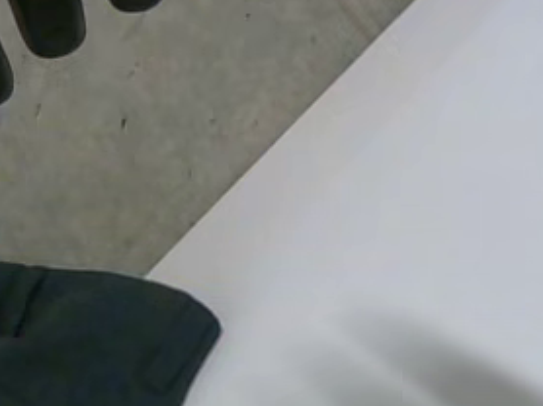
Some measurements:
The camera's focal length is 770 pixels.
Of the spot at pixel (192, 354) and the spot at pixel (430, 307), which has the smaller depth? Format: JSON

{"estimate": "spot at pixel (430, 307)"}

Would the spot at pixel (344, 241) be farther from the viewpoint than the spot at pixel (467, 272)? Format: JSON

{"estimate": true}

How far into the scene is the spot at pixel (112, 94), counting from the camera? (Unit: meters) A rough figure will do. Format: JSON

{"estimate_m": 0.61}

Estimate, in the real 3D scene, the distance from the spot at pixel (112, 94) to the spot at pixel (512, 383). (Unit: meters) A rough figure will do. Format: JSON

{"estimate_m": 0.45}

